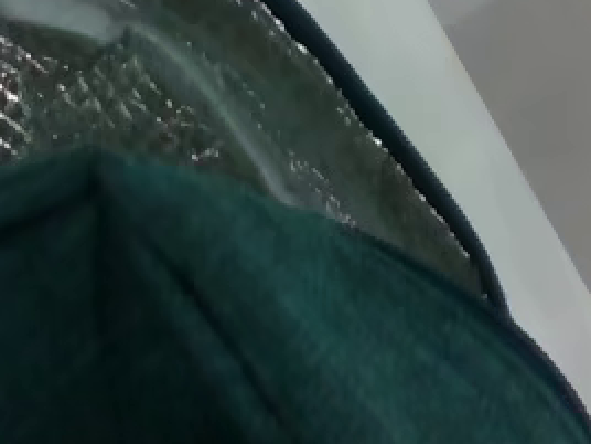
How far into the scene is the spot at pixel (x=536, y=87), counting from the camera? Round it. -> 62 in.
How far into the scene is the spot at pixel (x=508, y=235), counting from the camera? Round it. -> 32 in.
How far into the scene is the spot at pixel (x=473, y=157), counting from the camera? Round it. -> 32 in.
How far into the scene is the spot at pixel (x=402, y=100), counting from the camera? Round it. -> 30 in.
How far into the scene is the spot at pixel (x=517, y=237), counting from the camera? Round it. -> 32 in.
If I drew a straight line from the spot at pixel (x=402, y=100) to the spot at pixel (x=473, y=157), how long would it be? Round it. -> 3 in.
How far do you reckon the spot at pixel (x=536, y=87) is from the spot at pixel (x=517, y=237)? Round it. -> 31 in.
